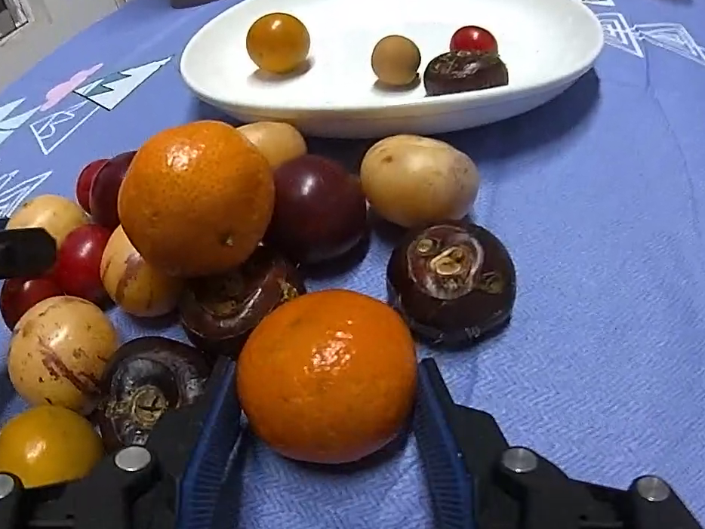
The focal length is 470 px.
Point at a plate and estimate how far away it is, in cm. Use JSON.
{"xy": [558, 11], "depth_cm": 24.6}
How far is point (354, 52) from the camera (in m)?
0.284
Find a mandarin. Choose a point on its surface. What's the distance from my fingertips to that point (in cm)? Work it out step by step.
Where the fingertips would meet: at (327, 385), depth ≈ 12.9 cm
Mandarin: at (327, 387), depth ≈ 9.8 cm
Forward = object depth - fingertip depth = 9.8 - 12.9 = -3.1 cm
Right of the fingertips ≈ 0.0 cm
Down from the fingertips ≈ -0.8 cm
Straight-line distance = √(forward² + right² + down²) = √((-3.1)² + 0.0² + (-0.8)²) = 3.2 cm
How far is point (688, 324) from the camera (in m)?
0.118
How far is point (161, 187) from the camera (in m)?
0.118
